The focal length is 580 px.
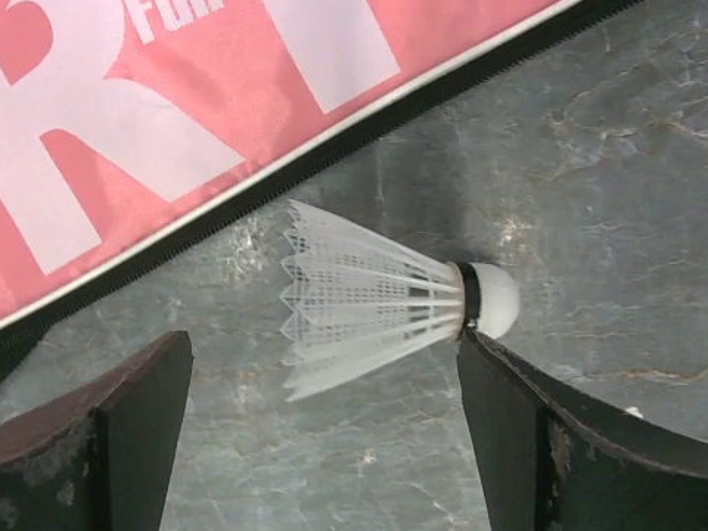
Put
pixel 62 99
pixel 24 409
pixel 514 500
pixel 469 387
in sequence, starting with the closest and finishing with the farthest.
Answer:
1. pixel 514 500
2. pixel 469 387
3. pixel 62 99
4. pixel 24 409

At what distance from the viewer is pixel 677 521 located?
0.193ft

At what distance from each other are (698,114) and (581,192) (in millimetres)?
44

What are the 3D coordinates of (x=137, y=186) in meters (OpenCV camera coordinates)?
(-0.073, -0.027, 0.191)

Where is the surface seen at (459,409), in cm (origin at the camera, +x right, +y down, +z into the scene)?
(3.9, 5.4, 21.8)

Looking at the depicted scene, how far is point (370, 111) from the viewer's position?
7.15 inches

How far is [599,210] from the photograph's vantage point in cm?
20.1

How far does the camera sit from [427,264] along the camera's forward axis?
18.4cm

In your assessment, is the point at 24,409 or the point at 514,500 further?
the point at 24,409

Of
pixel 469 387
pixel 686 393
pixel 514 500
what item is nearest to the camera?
pixel 514 500

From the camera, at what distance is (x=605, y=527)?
0.242ft

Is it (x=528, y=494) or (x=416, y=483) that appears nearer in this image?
(x=528, y=494)

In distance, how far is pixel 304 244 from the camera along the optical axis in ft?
0.62

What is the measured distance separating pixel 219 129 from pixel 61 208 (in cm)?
6.4

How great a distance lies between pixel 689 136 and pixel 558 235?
0.172 ft

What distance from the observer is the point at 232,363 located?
8.70 inches

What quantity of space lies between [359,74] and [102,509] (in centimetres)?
13.8

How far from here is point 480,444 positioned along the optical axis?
13.3 centimetres

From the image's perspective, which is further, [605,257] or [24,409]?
[24,409]

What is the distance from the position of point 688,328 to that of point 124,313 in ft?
0.68

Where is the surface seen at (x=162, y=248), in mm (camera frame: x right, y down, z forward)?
(-66, -6, 197)

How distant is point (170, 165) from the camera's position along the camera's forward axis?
0.19 m

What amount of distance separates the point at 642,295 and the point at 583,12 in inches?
3.83
